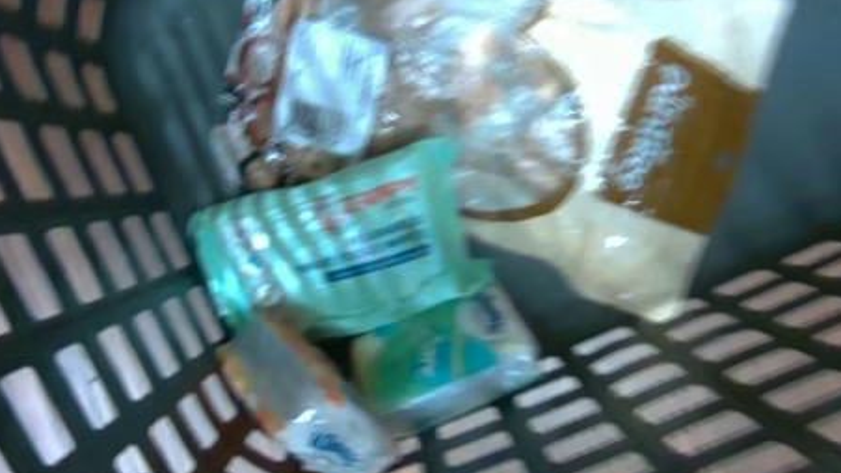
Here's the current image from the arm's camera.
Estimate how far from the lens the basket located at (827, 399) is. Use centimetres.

18.9

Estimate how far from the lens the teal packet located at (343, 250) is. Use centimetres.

26.0

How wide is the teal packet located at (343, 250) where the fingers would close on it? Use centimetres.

6.9

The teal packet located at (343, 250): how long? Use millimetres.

116

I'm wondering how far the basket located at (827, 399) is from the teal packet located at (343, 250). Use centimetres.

18.5

